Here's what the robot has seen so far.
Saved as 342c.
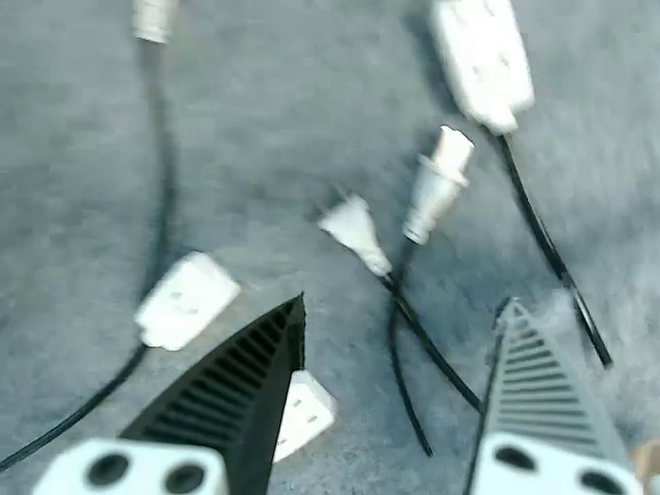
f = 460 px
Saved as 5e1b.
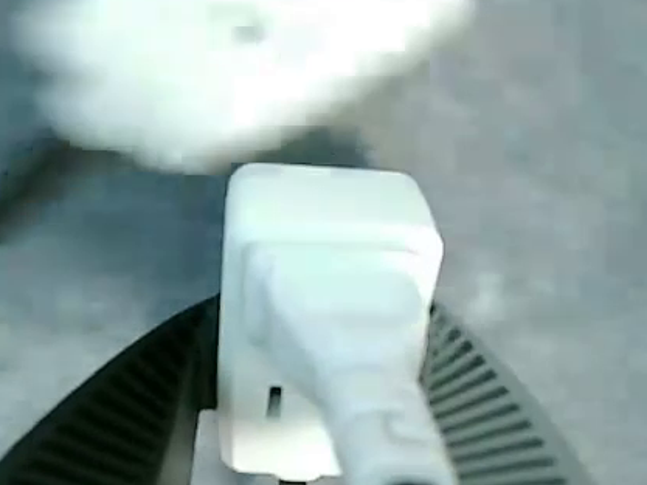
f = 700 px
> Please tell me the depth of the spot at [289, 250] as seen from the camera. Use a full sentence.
The depth of the spot at [289, 250] is 10.4 cm.
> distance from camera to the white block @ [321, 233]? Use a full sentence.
The camera is separated from the white block @ [321, 233] by 10.5 cm.
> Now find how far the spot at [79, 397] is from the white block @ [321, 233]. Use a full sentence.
The direct distance between the white block @ [321, 233] and the spot at [79, 397] works out to 4.2 cm.
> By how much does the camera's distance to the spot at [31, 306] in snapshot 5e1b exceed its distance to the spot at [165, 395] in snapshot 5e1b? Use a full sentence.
Seen from the camera, the spot at [31, 306] in snapshot 5e1b lies further off than the spot at [165, 395] in snapshot 5e1b by about 4.1 cm.
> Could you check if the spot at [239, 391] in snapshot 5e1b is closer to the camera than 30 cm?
yes
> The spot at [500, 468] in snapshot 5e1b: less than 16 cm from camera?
yes
